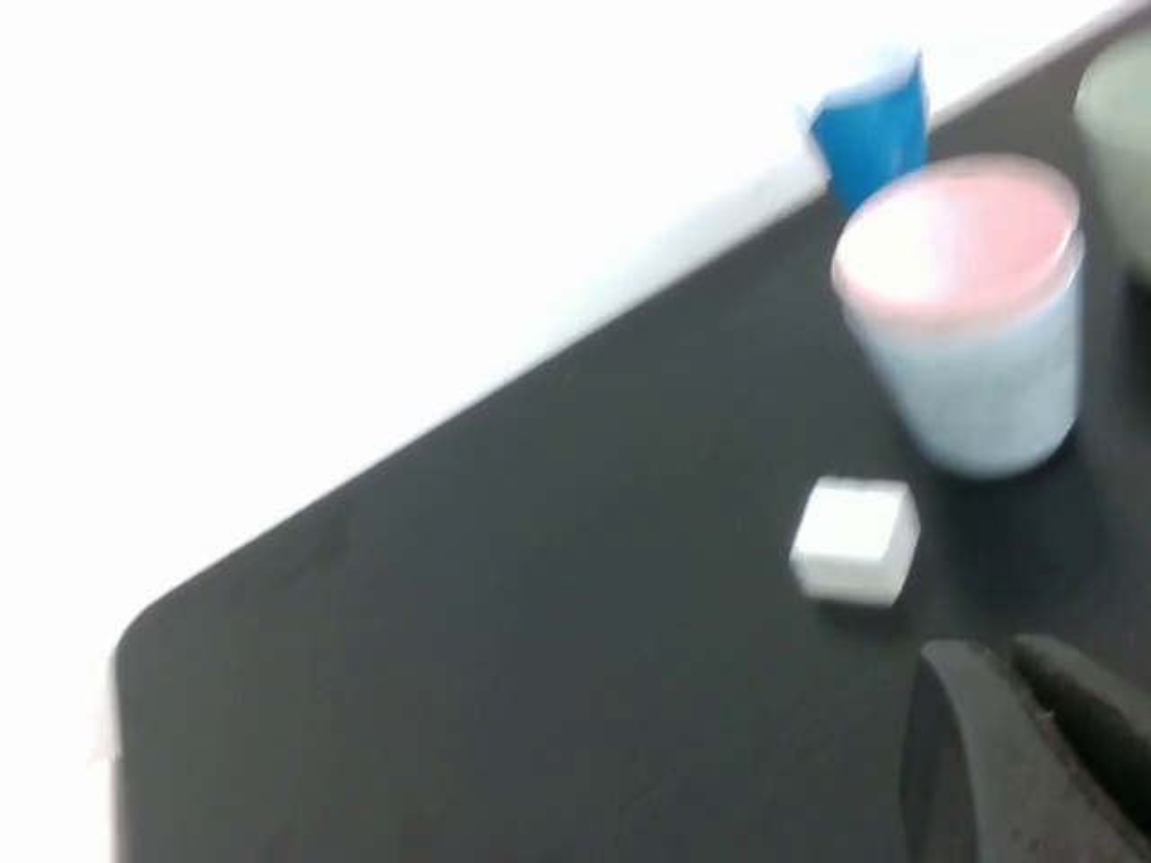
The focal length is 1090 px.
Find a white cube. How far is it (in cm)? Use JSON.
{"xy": [849, 536], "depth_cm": 40.6}
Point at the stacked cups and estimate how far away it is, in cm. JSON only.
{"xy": [972, 324], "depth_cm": 36.7}
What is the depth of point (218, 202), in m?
0.503
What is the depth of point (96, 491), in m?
0.546
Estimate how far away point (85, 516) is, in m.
0.551
